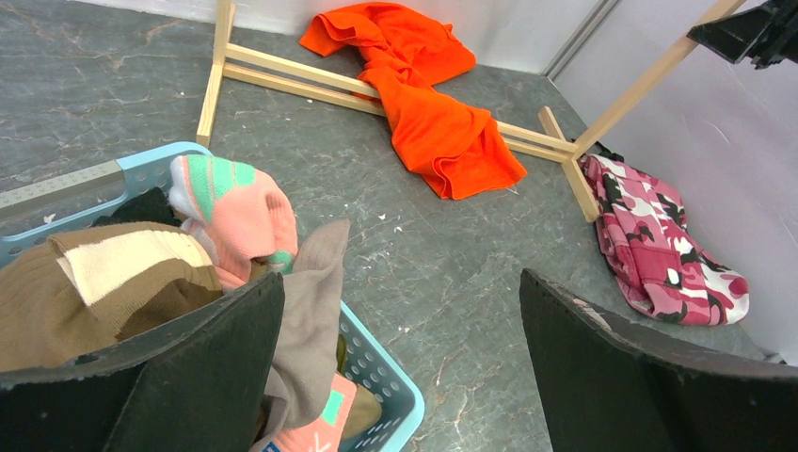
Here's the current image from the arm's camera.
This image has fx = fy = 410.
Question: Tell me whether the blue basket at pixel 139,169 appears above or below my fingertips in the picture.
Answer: Above.

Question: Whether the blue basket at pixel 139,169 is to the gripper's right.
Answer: Nope.

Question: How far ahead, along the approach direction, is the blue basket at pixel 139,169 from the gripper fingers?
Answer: Approximately 6.1 inches.

